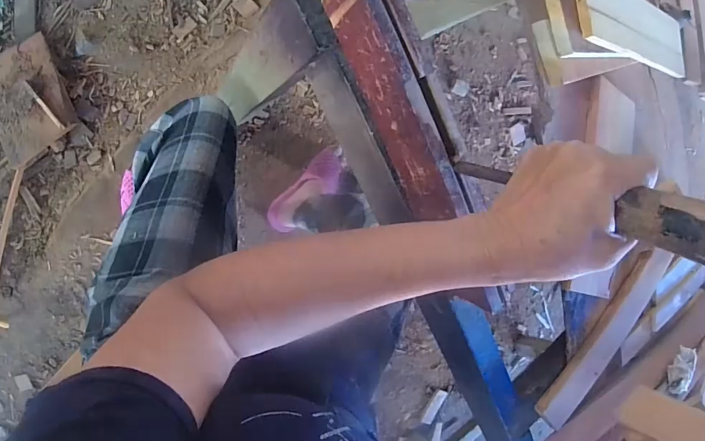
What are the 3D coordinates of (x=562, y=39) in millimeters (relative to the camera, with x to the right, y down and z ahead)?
(235, -204, 427)

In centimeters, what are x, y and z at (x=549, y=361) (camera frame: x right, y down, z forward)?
(27.1, 19.9, 54.9)

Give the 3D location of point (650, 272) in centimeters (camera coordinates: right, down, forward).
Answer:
(46.0, 8.5, 56.7)

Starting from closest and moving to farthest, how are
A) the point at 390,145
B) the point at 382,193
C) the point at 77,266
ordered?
the point at 390,145, the point at 382,193, the point at 77,266

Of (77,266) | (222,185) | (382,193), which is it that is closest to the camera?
(382,193)

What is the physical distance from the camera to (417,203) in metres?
0.391

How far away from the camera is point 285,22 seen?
389 millimetres

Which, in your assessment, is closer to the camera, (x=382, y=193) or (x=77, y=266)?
(x=382, y=193)

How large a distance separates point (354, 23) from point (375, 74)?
47 mm

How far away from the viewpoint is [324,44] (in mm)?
368

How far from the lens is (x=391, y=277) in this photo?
10.09 inches

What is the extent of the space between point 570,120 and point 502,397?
1.153 ft

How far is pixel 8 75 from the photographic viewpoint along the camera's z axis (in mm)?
726

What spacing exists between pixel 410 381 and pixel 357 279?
1.060 m

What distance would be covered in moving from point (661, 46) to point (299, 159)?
796mm

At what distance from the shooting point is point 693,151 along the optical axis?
6.244ft

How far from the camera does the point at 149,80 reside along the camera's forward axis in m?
0.897

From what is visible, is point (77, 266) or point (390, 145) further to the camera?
point (77, 266)

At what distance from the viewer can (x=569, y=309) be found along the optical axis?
1.679ft

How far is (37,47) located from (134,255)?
69.6cm

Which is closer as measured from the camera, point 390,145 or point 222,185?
point 390,145

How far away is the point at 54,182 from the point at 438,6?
0.940 metres

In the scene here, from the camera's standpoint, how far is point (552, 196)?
0.229m
